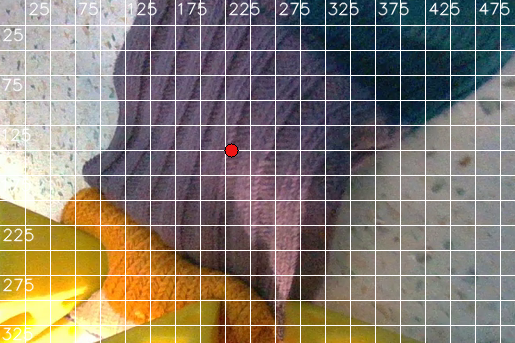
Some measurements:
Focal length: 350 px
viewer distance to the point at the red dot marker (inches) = 3
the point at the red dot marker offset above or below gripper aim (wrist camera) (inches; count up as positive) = 2
